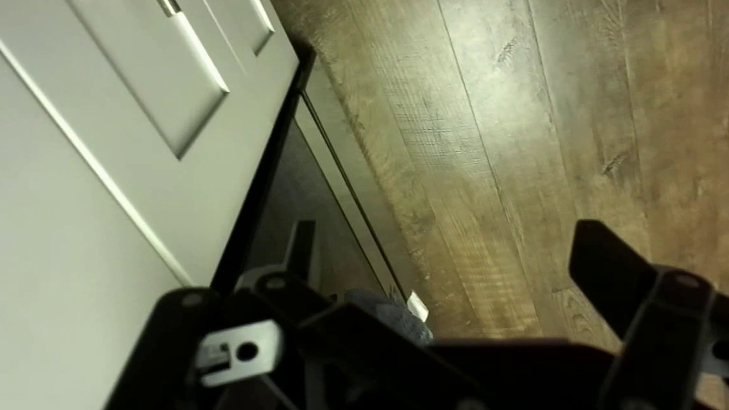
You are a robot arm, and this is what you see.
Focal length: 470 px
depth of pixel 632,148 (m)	1.00
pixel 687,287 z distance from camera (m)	0.12
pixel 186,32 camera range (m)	0.41
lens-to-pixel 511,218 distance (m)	1.08
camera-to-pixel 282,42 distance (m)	0.71
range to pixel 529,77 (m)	0.91
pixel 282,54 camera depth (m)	0.69
